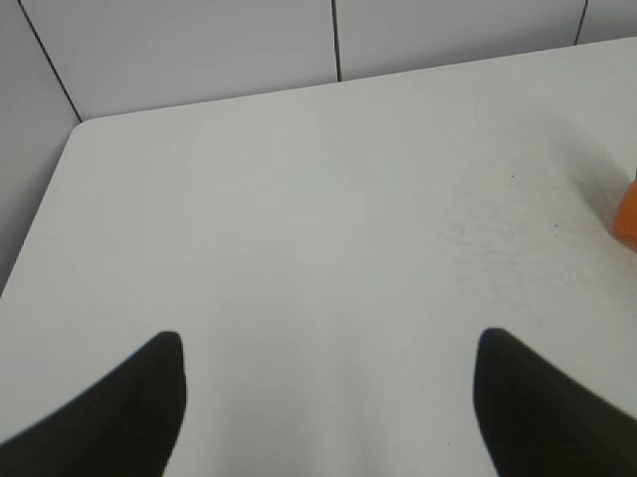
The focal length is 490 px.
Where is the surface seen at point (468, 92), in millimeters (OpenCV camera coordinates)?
(202, -175, 665)

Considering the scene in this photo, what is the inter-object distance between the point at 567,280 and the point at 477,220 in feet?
0.328

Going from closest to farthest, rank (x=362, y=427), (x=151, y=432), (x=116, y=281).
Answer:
(x=151, y=432), (x=362, y=427), (x=116, y=281)

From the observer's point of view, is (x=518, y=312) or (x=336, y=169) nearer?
(x=518, y=312)

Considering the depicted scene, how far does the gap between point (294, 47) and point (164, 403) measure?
638mm

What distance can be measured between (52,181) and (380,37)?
0.472m

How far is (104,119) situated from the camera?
0.706 m

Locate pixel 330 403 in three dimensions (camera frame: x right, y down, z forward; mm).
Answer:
(9, 134, 362)

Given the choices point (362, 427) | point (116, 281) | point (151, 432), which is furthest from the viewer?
point (116, 281)

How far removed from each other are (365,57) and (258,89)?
16.2cm

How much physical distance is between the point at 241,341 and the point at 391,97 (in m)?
0.414

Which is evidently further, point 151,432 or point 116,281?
point 116,281

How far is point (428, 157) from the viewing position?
568 mm

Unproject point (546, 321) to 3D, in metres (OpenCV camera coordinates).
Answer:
(0.183, 0.080, 0.396)

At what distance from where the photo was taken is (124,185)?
0.584m

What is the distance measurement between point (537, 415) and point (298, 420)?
0.964 feet

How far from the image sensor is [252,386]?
378 mm

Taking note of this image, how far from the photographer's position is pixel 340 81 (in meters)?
0.725

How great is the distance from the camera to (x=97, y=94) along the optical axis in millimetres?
687

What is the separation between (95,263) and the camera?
1.616 ft

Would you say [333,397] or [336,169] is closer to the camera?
[333,397]

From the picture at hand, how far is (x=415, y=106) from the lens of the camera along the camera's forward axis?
2.140 ft

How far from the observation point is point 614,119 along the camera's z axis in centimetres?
58.9
